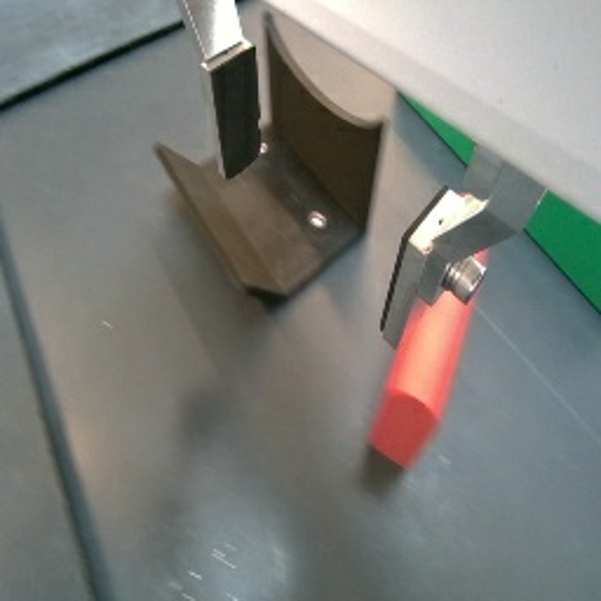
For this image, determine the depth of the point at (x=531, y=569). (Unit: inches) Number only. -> 7.1
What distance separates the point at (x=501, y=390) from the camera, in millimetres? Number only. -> 219
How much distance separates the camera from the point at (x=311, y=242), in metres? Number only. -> 0.260
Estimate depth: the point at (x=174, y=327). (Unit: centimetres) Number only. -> 24.1
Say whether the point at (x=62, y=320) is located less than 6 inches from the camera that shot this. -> nope
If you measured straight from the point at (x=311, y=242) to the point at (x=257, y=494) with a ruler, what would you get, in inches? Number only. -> 5.1
